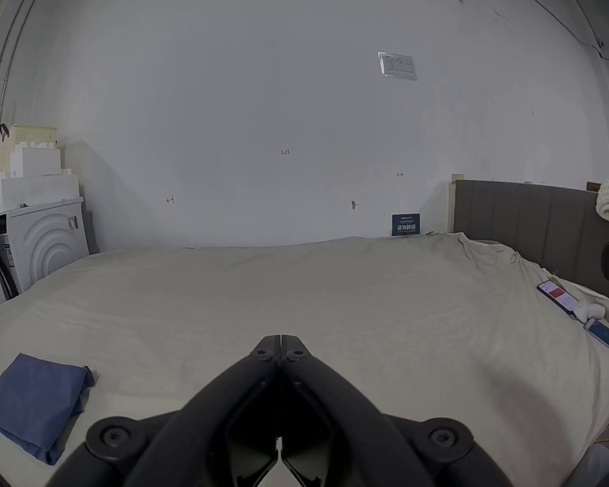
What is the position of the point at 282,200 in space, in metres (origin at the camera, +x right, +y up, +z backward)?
(-0.111, 0.220, -1.202)

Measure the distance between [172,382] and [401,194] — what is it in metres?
1.290

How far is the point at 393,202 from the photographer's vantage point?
4.082 ft

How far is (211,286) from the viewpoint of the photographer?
2.262ft

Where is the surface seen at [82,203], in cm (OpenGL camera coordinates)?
(-143.9, 24.8, -109.4)

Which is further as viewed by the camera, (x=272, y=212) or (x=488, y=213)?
(x=272, y=212)

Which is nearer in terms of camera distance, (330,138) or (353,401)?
(353,401)

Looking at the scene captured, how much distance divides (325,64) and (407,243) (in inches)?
39.63

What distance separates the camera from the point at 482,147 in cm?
119.2

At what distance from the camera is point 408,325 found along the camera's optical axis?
475 mm

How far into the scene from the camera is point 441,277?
67.9cm

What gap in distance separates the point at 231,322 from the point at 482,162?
5.386 feet

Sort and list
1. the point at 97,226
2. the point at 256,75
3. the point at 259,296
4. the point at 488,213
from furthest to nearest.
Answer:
the point at 97,226 > the point at 256,75 > the point at 488,213 > the point at 259,296

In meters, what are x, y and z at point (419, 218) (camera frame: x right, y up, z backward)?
(0.658, 0.138, -1.275)

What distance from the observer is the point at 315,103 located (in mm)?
1089

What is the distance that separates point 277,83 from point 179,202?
82.0cm

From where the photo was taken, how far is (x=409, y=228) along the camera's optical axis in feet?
4.215

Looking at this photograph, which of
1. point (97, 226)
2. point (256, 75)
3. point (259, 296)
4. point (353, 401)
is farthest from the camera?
point (97, 226)

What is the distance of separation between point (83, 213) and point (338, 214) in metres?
1.629

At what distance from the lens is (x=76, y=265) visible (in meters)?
0.785

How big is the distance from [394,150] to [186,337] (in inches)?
49.30

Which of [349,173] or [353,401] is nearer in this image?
[353,401]

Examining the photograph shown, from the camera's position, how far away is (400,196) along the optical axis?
1.239m
